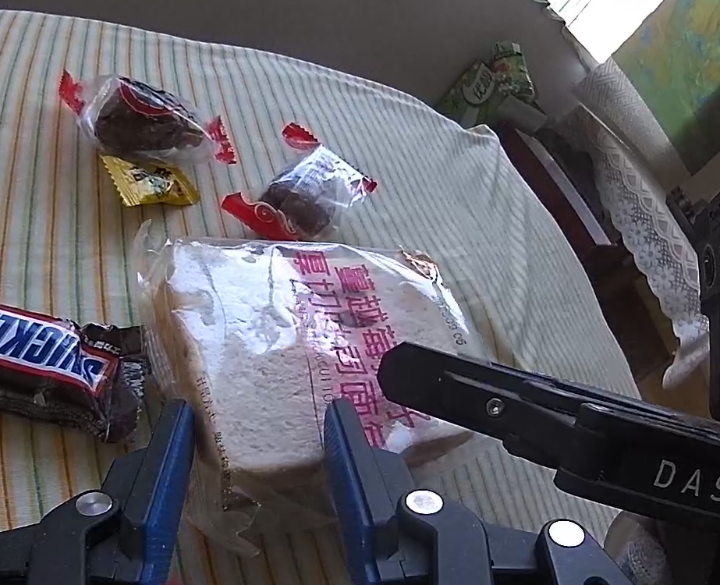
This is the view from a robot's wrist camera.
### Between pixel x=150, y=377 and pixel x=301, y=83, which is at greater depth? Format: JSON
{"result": "pixel x=301, y=83"}

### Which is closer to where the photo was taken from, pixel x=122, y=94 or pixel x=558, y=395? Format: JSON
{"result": "pixel x=558, y=395"}

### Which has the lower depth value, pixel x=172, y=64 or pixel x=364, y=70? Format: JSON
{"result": "pixel x=172, y=64"}

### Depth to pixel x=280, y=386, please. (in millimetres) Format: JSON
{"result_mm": 123}

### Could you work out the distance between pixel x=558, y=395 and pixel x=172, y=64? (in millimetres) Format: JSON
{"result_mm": 266}

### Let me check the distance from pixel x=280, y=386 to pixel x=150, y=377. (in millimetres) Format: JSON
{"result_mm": 50}

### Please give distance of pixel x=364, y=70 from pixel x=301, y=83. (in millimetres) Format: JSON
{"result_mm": 550}

